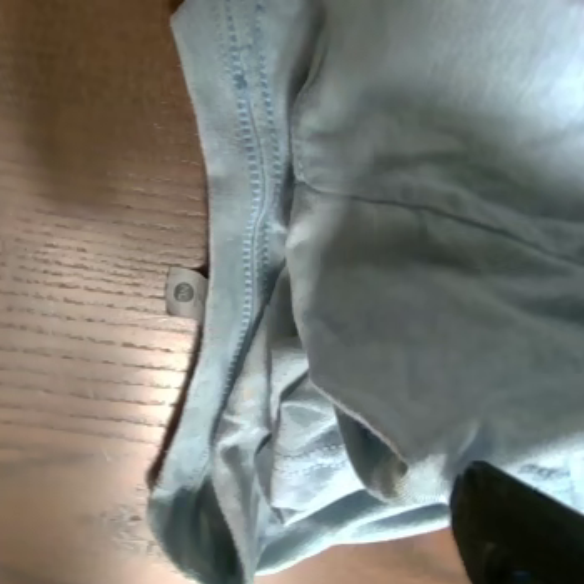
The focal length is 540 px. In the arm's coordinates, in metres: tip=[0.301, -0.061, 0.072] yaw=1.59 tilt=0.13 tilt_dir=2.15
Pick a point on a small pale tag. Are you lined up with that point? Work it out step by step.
Small pale tag: at (186, 282)
Spot straight below the gripper: (186, 307)
Gap right in the picture ~ 0.000 m
Gap up in the picture ~ 0.008 m
Picture right, in the arm's axes = (cos(yaw), sin(yaw)) = (cos(1.59), sin(1.59)) = (-0.019, 1.000)
Picture up, in the arm's axes = (-sin(yaw), cos(yaw)) = (-1.000, -0.019)
Move = gap right * picture right + gap up * picture up = 0.000 * (-0.019, 1.000) + 0.008 * (-1.000, -0.019) = (-0.008, 0.000) m
Target = tip + move = (0.301, -0.061) + (-0.008, 0.000) = (0.293, -0.061) m
Distance to move = sqrt((-0.008)**2 + 0.000**2) = 0.008 m
Lined up (within 0.02 m)? 0.008 < 0.02, so yes
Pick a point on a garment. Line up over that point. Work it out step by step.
Garment: at (474, 152)
Spot straight below the gripper: (186, 307)
Gap right in the picture ~ 0.086 m
Gap up in the picture ~ 0.048 m
Picture right, in the arm's axes = (cos(yaw), sin(yaw)) = (cos(1.59), sin(1.59)) = (-0.019, 1.000)
Picture up, in the arm's axes = (-sin(yaw), cos(yaw)) = (-1.000, -0.019)
Move = gap right * picture right + gap up * picture up = 0.086 * (-0.019, 1.000) + 0.048 * (-1.000, -0.019) = (-0.050, 0.085) m
Target = tip + move = (0.301, -0.061) + (-0.050, 0.085) = (0.251, 0.024) m
Distance to move = sqrt((-0.050)**2 + 0.085**2) = 0.099 m
Lined up before the move (within 0.02 m)? 0.099 >= 0.02, so no
